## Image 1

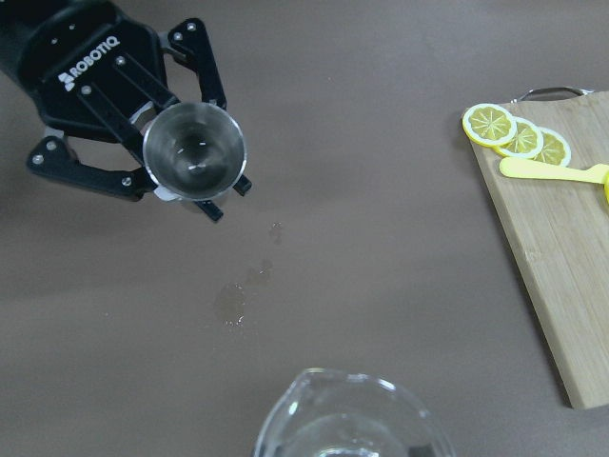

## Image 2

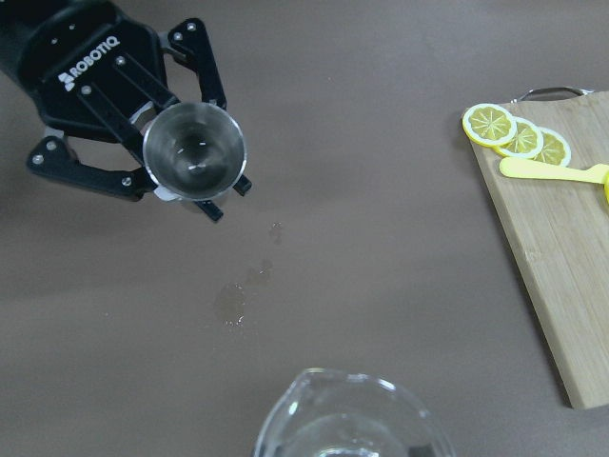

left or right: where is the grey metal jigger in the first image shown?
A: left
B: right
A
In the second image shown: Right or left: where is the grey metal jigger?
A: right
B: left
B
